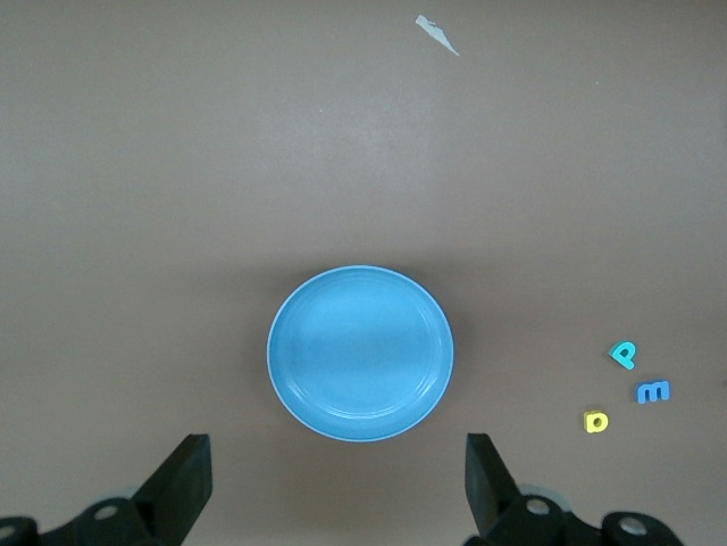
What's the camera depth reading for the spot at column 494, row 363 (cm)? Reply in plain English.
Answer: Somewhere near 49.7 centimeters.
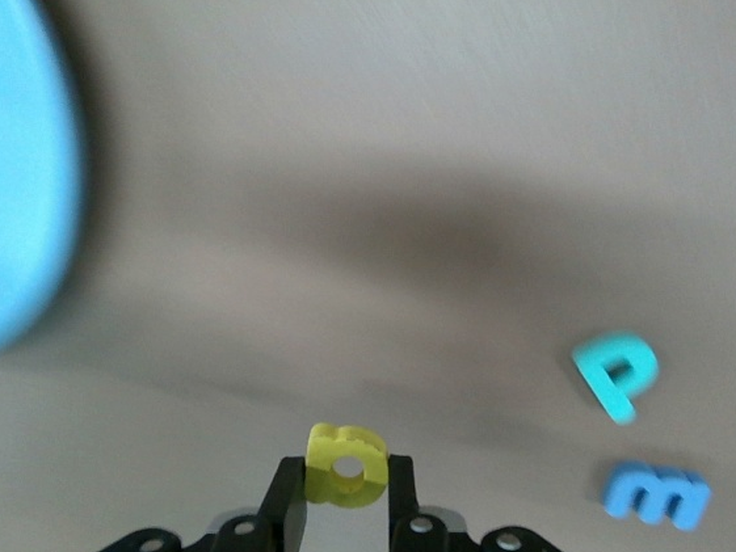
What's the camera depth reading for the spot at column 343, row 129 (cm)? Reply in plain English.
Answer: Somewhere near 17.6 centimeters.
